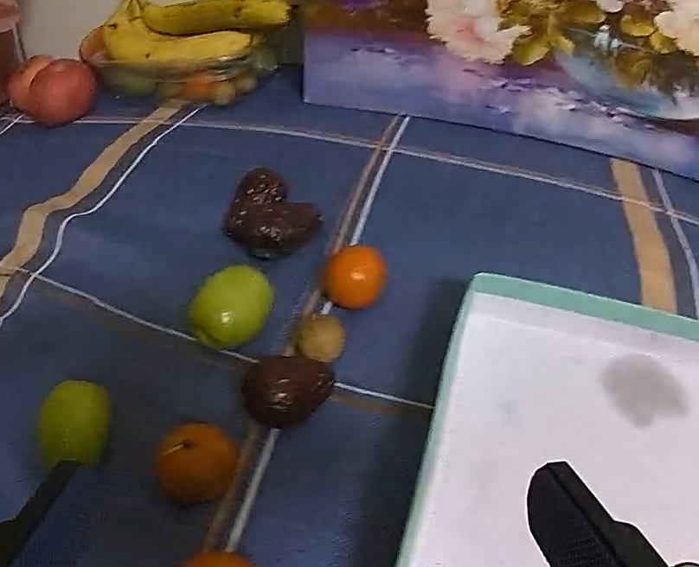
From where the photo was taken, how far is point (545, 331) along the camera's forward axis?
287 mm

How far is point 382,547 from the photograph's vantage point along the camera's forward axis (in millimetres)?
206

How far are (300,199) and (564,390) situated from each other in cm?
21.8

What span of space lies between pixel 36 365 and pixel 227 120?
28.8 centimetres

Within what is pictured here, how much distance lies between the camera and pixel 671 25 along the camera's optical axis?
0.354 m

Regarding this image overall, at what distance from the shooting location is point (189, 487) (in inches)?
8.04

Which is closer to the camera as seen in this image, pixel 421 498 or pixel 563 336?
pixel 421 498

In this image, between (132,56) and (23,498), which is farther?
(132,56)

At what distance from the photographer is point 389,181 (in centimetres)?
38.7

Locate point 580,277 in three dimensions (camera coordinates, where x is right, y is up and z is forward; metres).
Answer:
(0.147, 0.005, 0.316)

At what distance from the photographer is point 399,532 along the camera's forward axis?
0.211m

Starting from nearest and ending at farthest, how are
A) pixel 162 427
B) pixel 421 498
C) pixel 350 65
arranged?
1. pixel 421 498
2. pixel 162 427
3. pixel 350 65

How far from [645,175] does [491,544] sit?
359 mm

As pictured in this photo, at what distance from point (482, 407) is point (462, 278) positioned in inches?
3.56

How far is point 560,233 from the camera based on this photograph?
0.346 m

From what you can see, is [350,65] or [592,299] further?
[350,65]

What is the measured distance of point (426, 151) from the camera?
1.379 ft

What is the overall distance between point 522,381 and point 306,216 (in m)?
0.166

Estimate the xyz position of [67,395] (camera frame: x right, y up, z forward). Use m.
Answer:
(-0.131, -0.051, 0.218)

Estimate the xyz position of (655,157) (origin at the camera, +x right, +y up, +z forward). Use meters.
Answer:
(0.281, 0.118, 0.419)

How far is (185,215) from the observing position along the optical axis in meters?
0.361

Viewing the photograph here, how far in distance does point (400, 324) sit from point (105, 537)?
0.190 meters

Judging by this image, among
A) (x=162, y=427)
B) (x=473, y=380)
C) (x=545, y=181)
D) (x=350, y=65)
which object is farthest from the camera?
(x=350, y=65)
